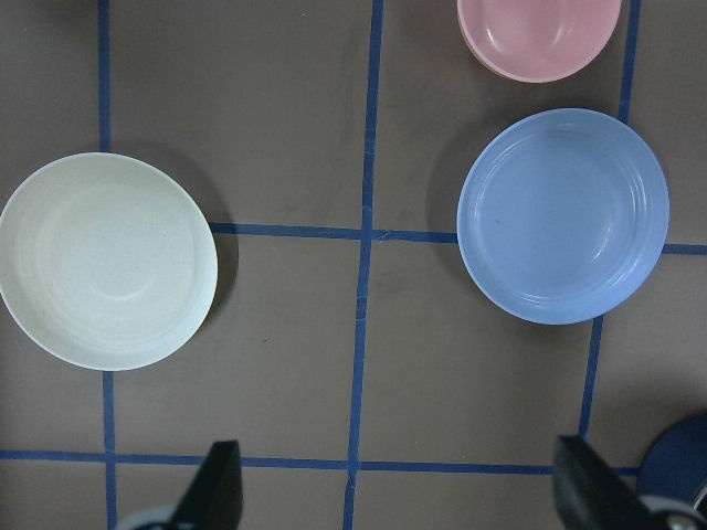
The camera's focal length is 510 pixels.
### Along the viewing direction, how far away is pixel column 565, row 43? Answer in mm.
About 452mm.

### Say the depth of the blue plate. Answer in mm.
About 495mm.

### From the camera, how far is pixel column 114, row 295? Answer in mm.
About 491mm.

